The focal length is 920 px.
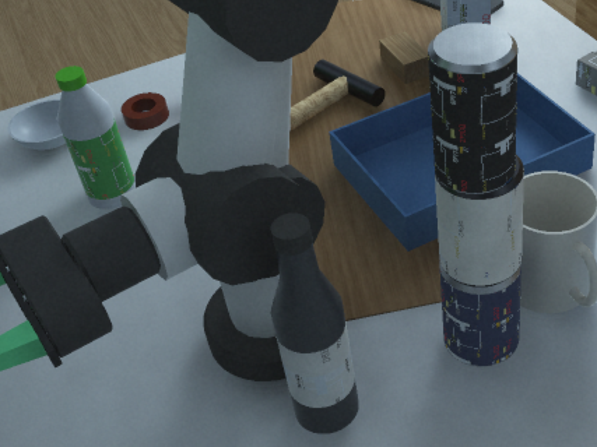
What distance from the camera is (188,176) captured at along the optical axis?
74.0cm

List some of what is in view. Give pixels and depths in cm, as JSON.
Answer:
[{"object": "bowl", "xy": [38, 126], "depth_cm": 126.2}, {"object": "bottle", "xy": [92, 140], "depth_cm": 105.9}]

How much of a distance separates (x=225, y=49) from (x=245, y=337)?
1.026ft

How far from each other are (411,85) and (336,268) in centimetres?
34.8

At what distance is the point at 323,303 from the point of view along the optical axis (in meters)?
0.747

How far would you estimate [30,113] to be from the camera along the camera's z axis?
4.131 feet

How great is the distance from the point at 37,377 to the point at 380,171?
17.32 inches

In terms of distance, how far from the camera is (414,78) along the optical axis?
1231 mm

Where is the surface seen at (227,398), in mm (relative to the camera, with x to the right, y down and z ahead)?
(-66, 166, 891)

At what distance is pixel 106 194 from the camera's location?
1111mm

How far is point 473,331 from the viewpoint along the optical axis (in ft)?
2.739

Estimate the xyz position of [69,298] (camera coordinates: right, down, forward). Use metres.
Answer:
(-0.165, 0.054, 0.696)

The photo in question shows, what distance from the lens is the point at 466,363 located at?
2.859 feet

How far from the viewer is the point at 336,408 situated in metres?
0.823
